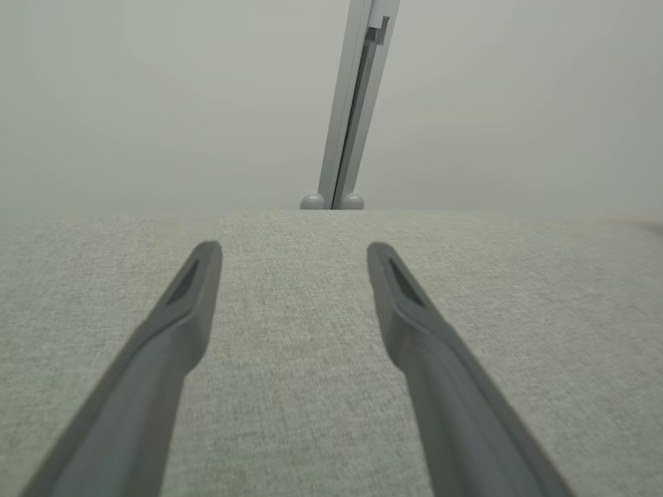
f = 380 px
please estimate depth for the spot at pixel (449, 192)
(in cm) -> 68.9
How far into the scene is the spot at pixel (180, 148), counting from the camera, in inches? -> 19.9
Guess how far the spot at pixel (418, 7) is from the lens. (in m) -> 0.496
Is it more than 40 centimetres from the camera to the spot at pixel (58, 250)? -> no
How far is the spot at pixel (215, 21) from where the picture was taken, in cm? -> 43.3
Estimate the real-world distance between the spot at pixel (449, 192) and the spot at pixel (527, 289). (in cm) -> 47.7
